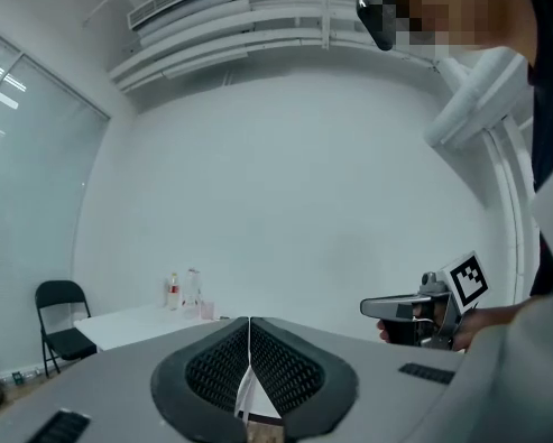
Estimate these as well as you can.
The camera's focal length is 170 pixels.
> What's the camera's distance to the spot at pixel (156, 255)? Use a full sentence.
Looking through the camera, the spot at pixel (156, 255) is about 39.8 inches away.
> If I'm looking through this camera, how far away is the spot at pixel (223, 188)? Use a full sentence.
Seen from the camera, the spot at pixel (223, 188) lies at a depth of 42.4 inches.
> How far from the camera would you say the spot at pixel (196, 108) is? Use a full sentence.
Looking through the camera, the spot at pixel (196, 108) is about 50.9 inches away.
